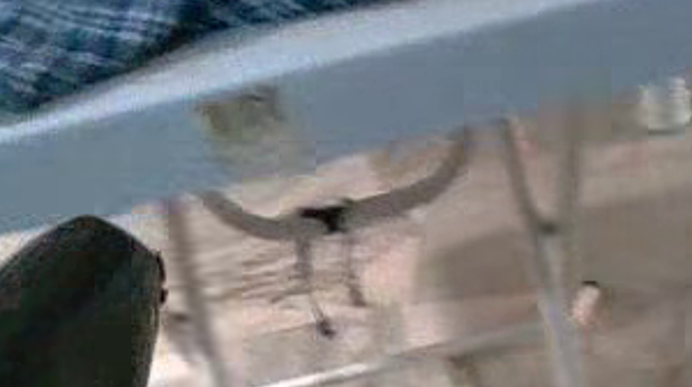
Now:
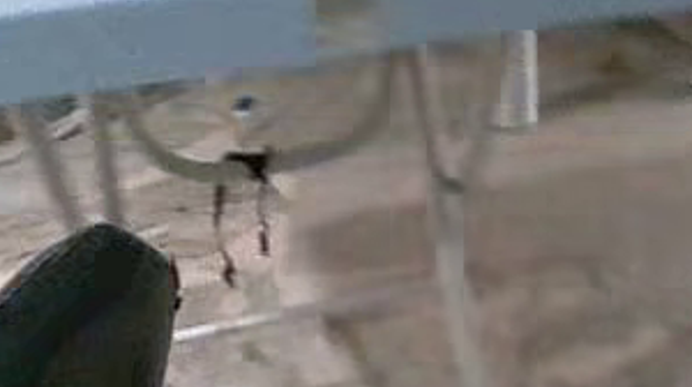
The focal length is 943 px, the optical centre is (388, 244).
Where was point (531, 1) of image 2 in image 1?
[480, 93]
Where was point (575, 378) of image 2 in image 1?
out of view
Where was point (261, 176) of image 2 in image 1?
[338, 229]
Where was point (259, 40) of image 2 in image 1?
[147, 171]
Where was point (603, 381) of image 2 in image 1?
out of view
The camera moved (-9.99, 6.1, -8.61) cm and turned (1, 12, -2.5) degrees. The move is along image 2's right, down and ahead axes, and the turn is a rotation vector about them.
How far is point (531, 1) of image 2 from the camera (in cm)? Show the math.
Match in image 1: (480, 93)
Lens distortion: small
Corrected for the turn = (480, 93) rotated by (-1, -12, 2.5) degrees = (288, 110)
Parallax in x = 288 - 531 = -243 px
Pixels from centre = 288 - 388 = -100 px
Depth = (focal length · move right - pixels from centre · move ahead) / parallax = (943 · (-9.99) - (-100) · (-8.61)) / (-243) = (-9420.57 - 861) / (-243) = -10281.57 / (-243) = 42.3 cm
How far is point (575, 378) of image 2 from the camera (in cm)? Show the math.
Match in image 1: out of view, so can't triangulate
Depth ≈ 120.2 cm
